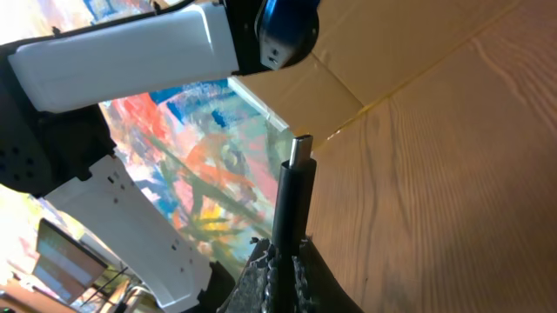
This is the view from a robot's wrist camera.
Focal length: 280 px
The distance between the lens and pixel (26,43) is 8.7 in.
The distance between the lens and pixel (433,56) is 25.6 in.
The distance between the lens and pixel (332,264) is 17.8 in.
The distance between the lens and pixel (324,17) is 26.3 in.
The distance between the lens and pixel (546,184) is 11.2 in.
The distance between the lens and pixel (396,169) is 19.5 in.
